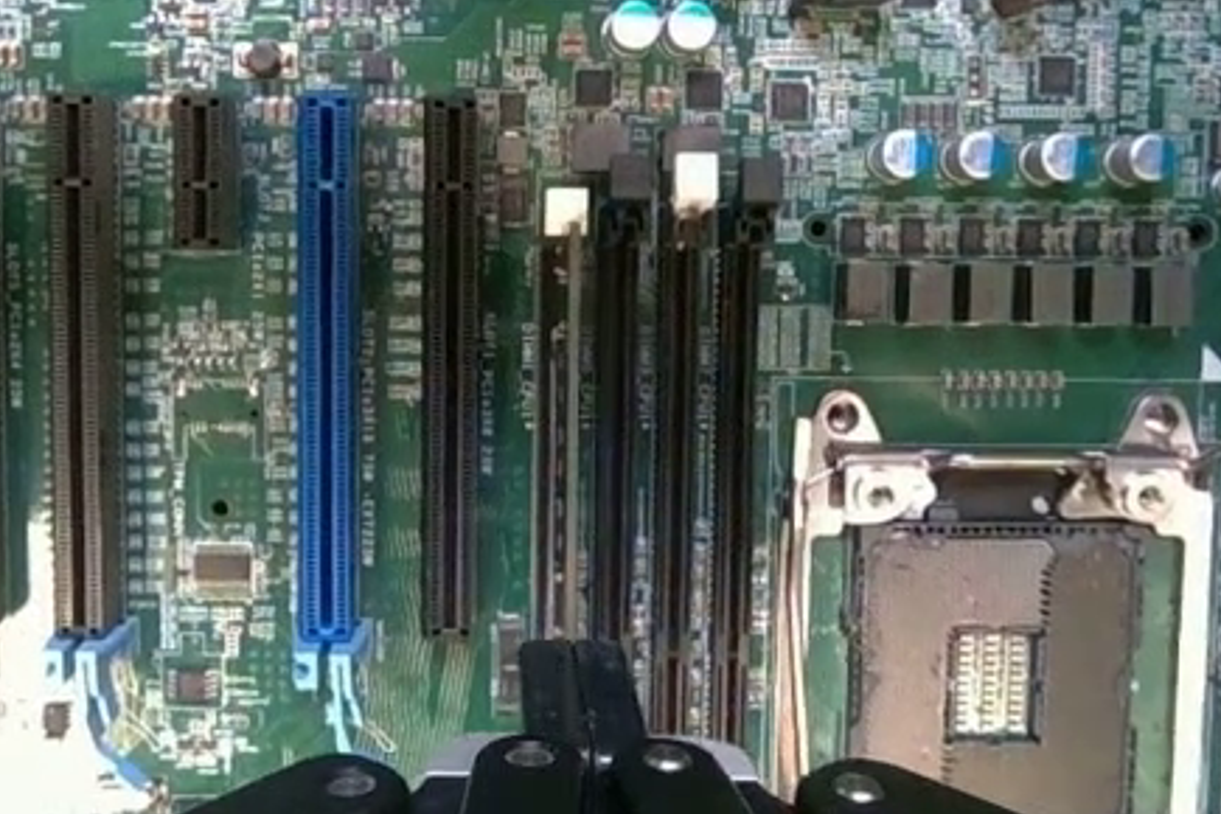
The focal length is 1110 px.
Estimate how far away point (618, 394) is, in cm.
18.7
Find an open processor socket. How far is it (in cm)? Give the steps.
Position in the image: (989, 641)
Endpoints: (779, 633), (1212, 637)
Apparent size = √((1212 - 779)² + (637 - 633)²) = 433 px
Actual size ≈ 7.7 cm
Depth = focal length · actual size / apparent size = 1110 · 7.7 / 433 = 19.7 cm
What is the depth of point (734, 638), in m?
0.19
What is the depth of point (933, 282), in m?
0.18
